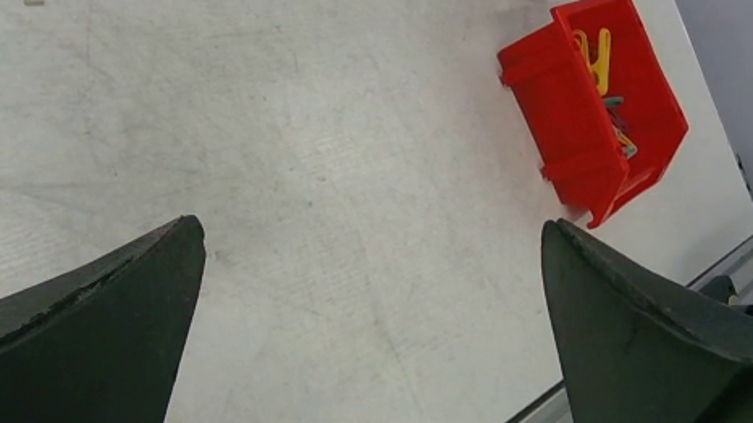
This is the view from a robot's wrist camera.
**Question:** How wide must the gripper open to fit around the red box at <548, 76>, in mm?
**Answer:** 129 millimetres

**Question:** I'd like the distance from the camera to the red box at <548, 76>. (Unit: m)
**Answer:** 0.521 metres

